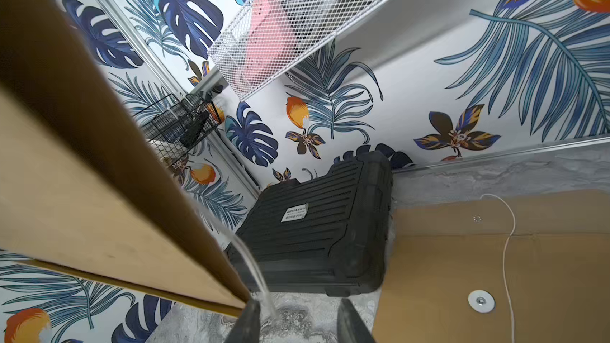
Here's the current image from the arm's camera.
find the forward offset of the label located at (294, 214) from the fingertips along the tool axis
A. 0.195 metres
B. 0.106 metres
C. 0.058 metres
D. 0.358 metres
D.
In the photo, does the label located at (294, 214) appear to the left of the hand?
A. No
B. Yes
B.
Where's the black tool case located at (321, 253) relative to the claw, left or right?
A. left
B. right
B.
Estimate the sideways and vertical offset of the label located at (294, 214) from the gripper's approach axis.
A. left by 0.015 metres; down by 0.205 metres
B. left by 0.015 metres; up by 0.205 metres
A.
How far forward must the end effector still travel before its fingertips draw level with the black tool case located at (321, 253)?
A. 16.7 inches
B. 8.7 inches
B.
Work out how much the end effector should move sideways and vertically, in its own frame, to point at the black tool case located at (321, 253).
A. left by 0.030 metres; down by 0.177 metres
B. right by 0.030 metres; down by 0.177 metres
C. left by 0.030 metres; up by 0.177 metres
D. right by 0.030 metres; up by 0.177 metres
B.
